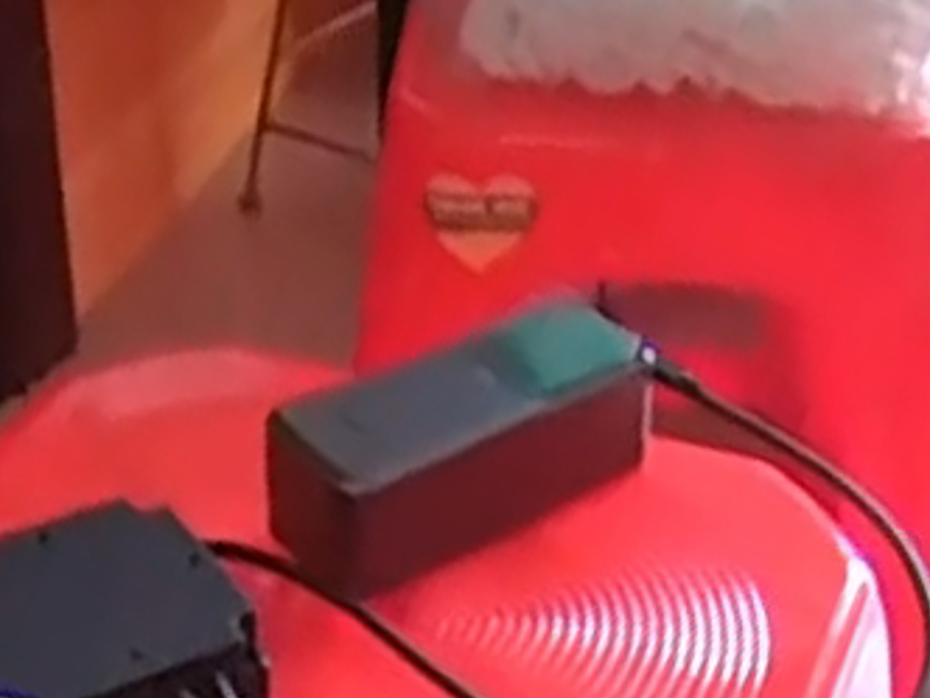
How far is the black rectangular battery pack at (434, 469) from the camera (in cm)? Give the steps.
Edges: (270, 521), (648, 378)
Physical size ≈ 13.8 cm
Size in pixels = sqrt((648 - 270)^2 + (521 - 378)^2) = 404 px
Focal length ≈ 1920 px
Depth = focal length * physical size / size in pixels = 1920 * 13.8 / 404 = 65.6 cm
